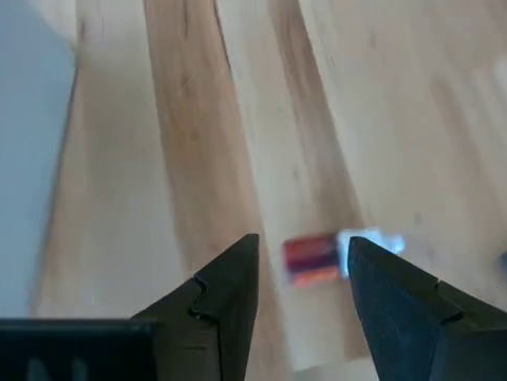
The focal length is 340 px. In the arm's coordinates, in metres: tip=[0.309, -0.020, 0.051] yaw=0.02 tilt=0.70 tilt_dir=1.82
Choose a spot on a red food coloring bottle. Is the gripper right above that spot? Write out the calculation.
Red food coloring bottle: at (311, 257)
Where the gripper would land: (321, 269)
Error right in the picture ≈ -0.004 m
Error up in the picture ≈ 0.005 m
Picture right, in the arm's axes = (cos(yaw), sin(yaw)) = (cos(0.02), sin(0.02)) = (1.000, 0.020)
Picture up, in the arm's axes = (-sin(yaw), cos(yaw)) = (-0.020, 1.000)
Move = error right × picture right + error up × picture up = -0.004 × (1.000, 0.020) + 0.005 × (-0.020, 1.000) = (-0.004, 0.005) m
Target = tip + move = (0.309, -0.020) + (-0.004, 0.005) = (0.305, -0.015) m
Length of the move = √((-0.004)² + 0.005²) = 0.006 m
Lined up (within 0.02 m)? 0.006 < 0.02, so yes
